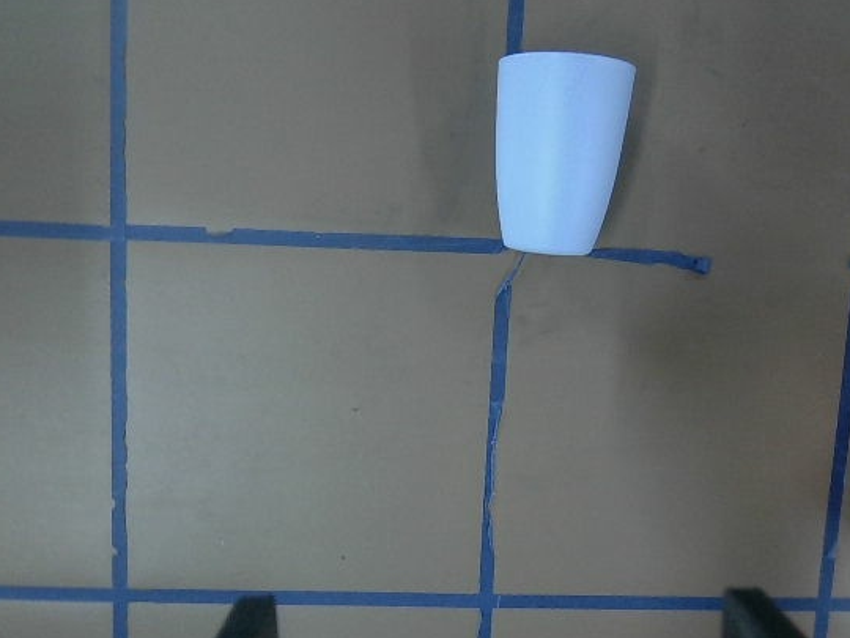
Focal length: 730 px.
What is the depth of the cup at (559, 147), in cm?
38.7
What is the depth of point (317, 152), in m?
0.455
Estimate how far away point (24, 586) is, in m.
0.480
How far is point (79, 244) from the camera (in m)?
0.455
